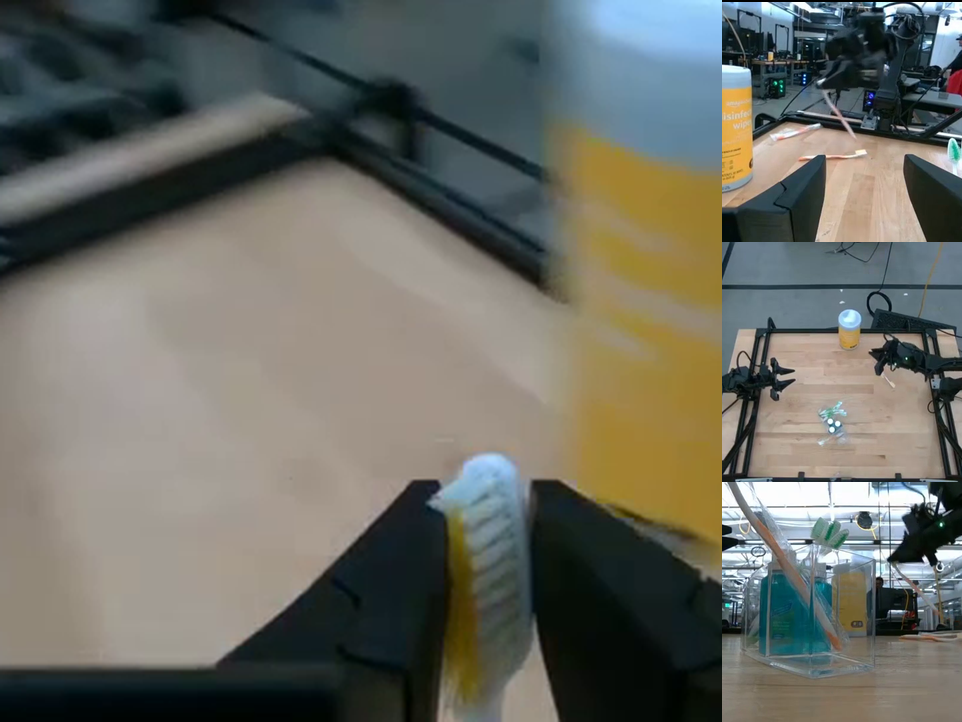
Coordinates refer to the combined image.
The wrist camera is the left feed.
How far away does the toothbrush @ column 481, row 571 sit from the point where this was shot? approx. 3.8 inches
Using depth, how far is the point at column 682, row 590 from the point at column 504, row 578? approx. 1.3 inches
Which is closer to where the photo was taken from, the point at column 685, row 380 or the point at column 515, row 32? the point at column 685, row 380
